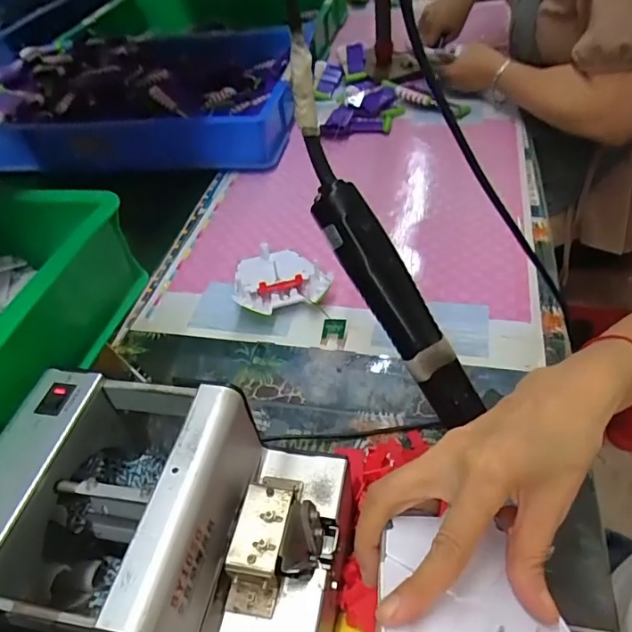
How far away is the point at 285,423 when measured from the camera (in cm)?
42.3

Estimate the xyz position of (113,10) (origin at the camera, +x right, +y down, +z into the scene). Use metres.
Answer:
(-0.452, -0.684, 1.154)

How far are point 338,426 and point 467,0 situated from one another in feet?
2.646

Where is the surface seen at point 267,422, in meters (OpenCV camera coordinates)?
(-0.041, 0.091, 0.425)

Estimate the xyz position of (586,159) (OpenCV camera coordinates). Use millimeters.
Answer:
(365, -211, 666)

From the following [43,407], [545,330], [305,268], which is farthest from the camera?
[305,268]

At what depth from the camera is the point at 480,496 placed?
0.213 meters

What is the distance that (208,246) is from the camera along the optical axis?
24.00 inches

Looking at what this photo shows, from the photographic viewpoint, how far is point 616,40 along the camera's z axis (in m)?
0.536

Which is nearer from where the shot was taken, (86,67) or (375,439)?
(375,439)

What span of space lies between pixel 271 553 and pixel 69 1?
4.229ft

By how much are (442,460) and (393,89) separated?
27.05 inches

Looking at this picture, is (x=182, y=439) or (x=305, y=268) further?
(x=305, y=268)

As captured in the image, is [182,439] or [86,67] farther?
[86,67]

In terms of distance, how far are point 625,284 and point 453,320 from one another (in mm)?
537

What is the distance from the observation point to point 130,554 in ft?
0.707

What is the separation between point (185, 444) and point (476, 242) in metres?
0.426

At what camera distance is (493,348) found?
45.4cm

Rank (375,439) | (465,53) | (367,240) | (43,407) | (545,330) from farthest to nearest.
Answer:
(465,53) > (545,330) > (375,439) > (367,240) > (43,407)

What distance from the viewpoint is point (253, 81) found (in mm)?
871

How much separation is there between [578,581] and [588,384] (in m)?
0.150

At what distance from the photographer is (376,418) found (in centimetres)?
41.7

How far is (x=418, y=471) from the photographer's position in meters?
0.235
